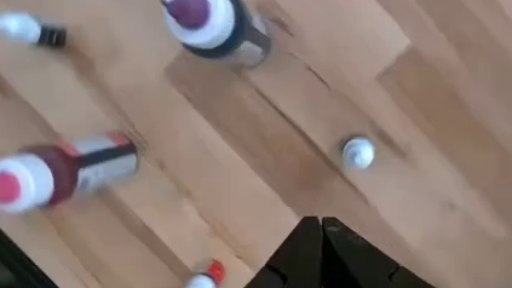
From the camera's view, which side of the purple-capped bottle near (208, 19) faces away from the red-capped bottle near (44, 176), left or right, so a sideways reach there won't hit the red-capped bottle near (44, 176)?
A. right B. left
A. right
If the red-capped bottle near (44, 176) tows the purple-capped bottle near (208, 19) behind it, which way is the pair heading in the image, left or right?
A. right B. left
B. left
